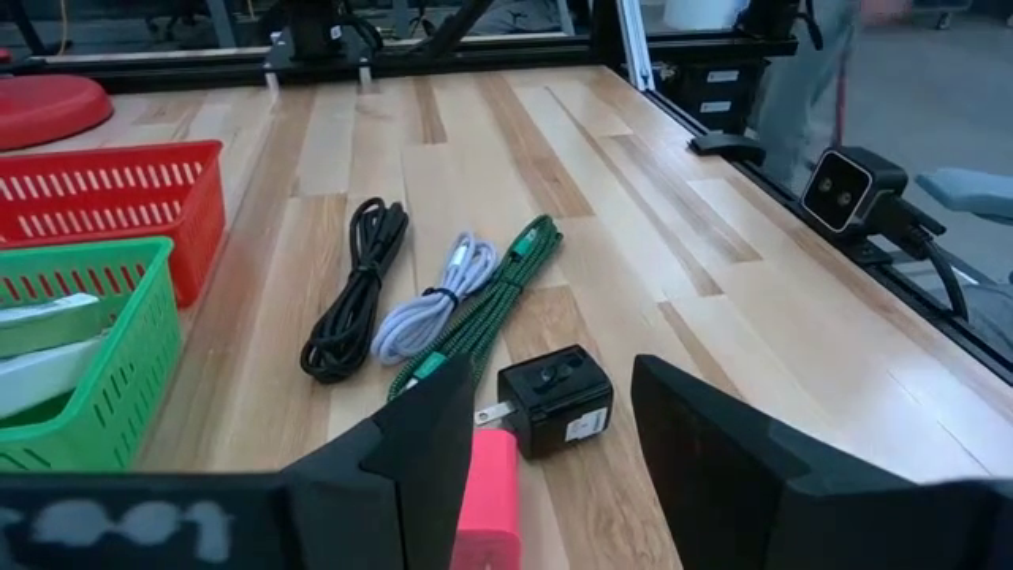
> The black charger @ (x=556, y=402) — how wide is it in reality?
a) 4.5 centimeters
b) 8.9 centimeters
c) 17.6 centimeters
d) 2.3 centimeters
a
> Please compare the pink charger @ (x=489, y=497) and the black charger @ (x=556, y=402) and say which is nearer to the camera.
a) the black charger
b) the pink charger
b
